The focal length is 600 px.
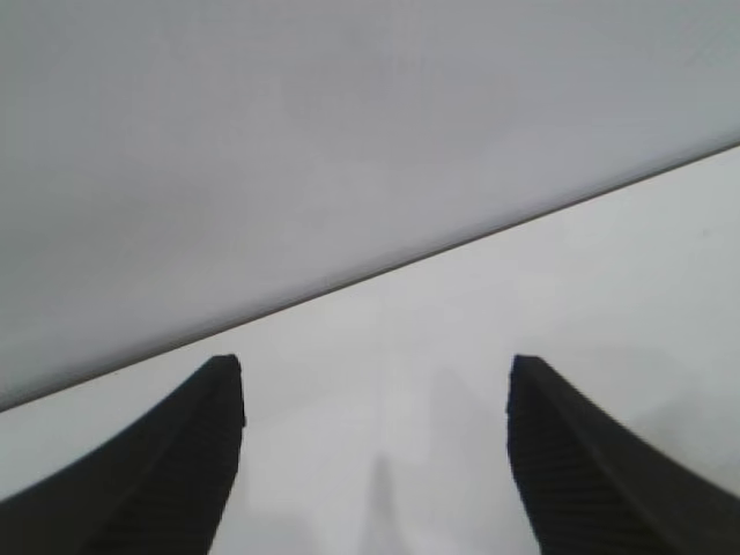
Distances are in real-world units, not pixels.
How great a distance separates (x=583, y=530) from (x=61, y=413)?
13.98 inches

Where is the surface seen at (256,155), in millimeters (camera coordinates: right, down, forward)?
(-63, -55, 310)

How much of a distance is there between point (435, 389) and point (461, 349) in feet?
0.110

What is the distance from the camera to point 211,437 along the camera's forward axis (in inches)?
3.97

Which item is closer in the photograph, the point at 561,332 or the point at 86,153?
the point at 86,153

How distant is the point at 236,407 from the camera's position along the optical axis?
0.115 metres

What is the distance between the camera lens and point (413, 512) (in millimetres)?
307

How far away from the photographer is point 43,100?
24.1 cm

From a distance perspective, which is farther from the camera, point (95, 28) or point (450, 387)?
point (450, 387)

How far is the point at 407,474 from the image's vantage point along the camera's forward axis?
0.323 metres

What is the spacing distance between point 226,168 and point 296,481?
17.2 cm

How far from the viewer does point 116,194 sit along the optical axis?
11.61 inches

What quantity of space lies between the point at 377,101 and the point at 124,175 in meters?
0.131

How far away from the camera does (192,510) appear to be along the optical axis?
94 mm

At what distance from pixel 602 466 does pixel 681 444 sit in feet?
0.965

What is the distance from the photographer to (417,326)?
391mm

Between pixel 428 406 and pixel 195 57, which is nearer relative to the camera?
pixel 195 57

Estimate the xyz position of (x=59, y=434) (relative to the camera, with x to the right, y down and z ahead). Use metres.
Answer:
(-0.185, 0.100, 0.351)

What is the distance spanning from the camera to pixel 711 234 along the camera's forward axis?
1.411ft

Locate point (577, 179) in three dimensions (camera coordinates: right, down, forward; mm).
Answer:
(155, -64, 464)

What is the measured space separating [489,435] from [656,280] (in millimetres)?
165
